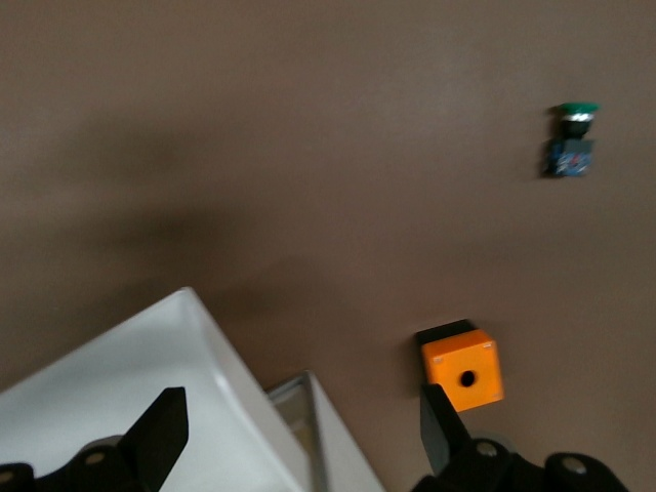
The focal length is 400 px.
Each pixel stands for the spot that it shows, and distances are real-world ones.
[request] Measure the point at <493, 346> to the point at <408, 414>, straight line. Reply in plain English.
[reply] Somewhere around 15.7 cm.
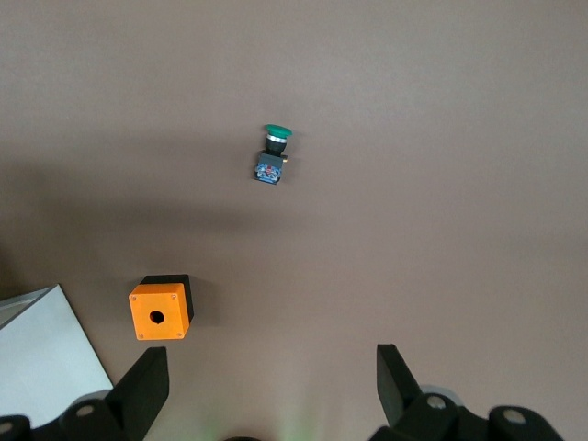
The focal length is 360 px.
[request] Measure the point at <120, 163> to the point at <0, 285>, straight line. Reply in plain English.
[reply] Somewhere around 29.7 cm.
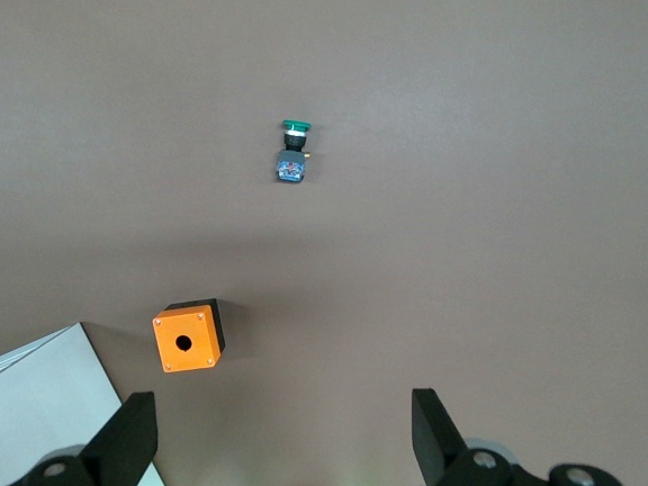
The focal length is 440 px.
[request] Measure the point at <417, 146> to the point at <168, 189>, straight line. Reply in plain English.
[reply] Somewhere around 34.9 cm.
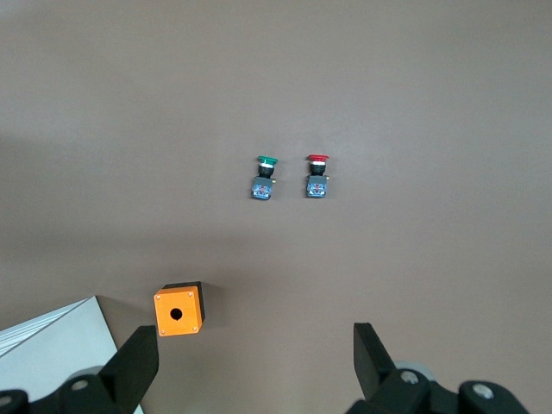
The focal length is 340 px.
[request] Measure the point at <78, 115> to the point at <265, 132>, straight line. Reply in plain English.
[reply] Somewhere around 35.9 cm.
